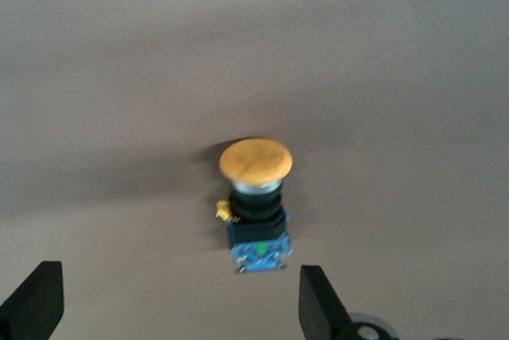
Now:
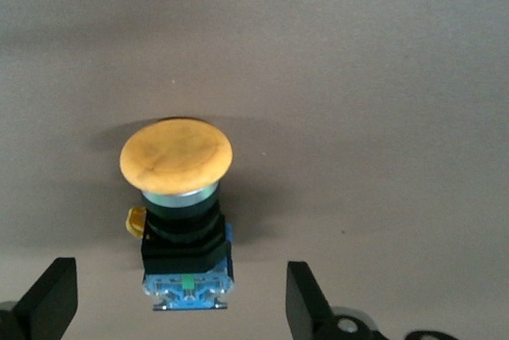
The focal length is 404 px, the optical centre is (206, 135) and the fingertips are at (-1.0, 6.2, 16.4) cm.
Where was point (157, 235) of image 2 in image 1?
[241, 215]
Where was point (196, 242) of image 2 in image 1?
[268, 219]
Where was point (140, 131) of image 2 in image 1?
[230, 147]
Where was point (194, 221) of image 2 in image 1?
[267, 205]
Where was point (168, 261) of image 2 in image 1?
[248, 234]
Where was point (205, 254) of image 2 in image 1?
[272, 227]
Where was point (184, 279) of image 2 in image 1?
[258, 246]
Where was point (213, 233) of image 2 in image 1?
[278, 213]
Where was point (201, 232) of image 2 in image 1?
[271, 212]
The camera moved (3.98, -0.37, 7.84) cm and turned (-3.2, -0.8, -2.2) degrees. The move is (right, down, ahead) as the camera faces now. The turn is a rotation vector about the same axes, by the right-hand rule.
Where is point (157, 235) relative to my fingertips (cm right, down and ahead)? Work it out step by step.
In image 1: (241, 215)
Lens distortion: small
Without the rotation = (241, 215) rotated by (3.2, 0.8, 2.2) degrees = (244, 193)
Parallax in x = 244 - 157 = 87 px
Pixels from centre = 244 - 206 = 38 px
Depth = (focal length * move right - pixels from centre * move ahead) / parallax = (404 * 3.98 - 38 * 7.84) / 87 = (1607.92 - 297.92) / 87 = 1310 / 87 = 15.1 cm
Right of the camera = (x - centre x) * depth / focal length = (157 - 206) * 15.1 / 404 = -1.8 cm
Down from the camera = (y - centre y) * depth / focal length = (235 - 135) * 15.1 / 404 = 3.7 cm
Offset = (right, down, depth) - fingertips = (-1.8, 3.7, 15.1) - (-1.0, 6.2, 16.4) = (-0.8, -2.5, -1.3) cm
Between the fingers? no
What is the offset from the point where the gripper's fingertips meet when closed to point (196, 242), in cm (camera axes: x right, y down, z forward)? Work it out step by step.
In image 1: (268, 219)
Lens distortion: small
Without the rotation = (268, 219) rotated by (3.2, 0.8, 2.2) degrees = (270, 198)
Parallax in x = 270 - 196 = 74 px
Pixels from centre = 270 - 206 = 64 px
Depth = (focal length * move right - pixels from centre * move ahead) / parallax = (404 * 3.98 - 64 * 7.84) / 74 = (1607.92 - 501.76) / 74 = 1106.16 / 74 = 14.9 cm
Right of the camera = (x - centre x) * depth / focal length = (196 - 206) * 14.9 / 404 = -0.4 cm
Down from the camera = (y - centre y) * depth / focal length = (242 - 135) * 14.9 / 404 = 3.9 cm
Offset = (right, down, depth) - fingertips = (-0.4, 3.9, 14.9) - (-1.0, 6.2, 16.4) = (0.6, -2.3, -1.5) cm
Between the fingers? no
